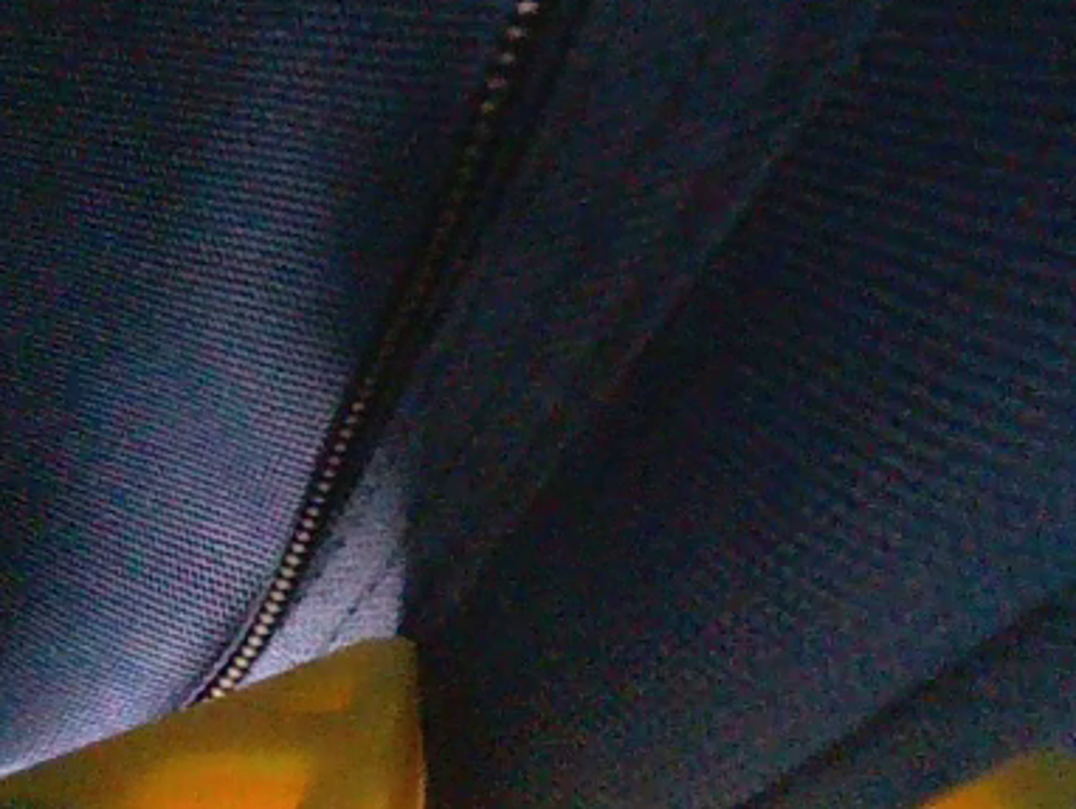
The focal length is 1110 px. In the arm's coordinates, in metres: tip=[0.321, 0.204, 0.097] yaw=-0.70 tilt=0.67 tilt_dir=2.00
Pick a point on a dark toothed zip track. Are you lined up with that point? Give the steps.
Dark toothed zip track: at (474, 204)
Where the gripper would land if lowered straight down: (550, 694)
Gap right in the picture ≈ -0.001 m
Gap up in the picture ≈ 0.042 m
Picture right, in the arm's axes = (cos(yaw), sin(yaw)) = (cos(-0.70), sin(-0.70)) = (0.765, -0.644)
Picture up, in the arm's axes = (-sin(yaw), cos(yaw)) = (0.644, 0.765)
Move = gap right × picture right + gap up × picture up = -0.001 × (0.765, -0.644) + 0.042 × (0.644, 0.765) = (0.026, 0.033) m
Target = tip + move = (0.321, 0.204) + (0.026, 0.033) = (0.347, 0.237) m
Distance to move = √(0.026² + 0.033²) = 0.042 m
Lined up (within 0.02 m)? 0.042 ≥ 0.02, so no
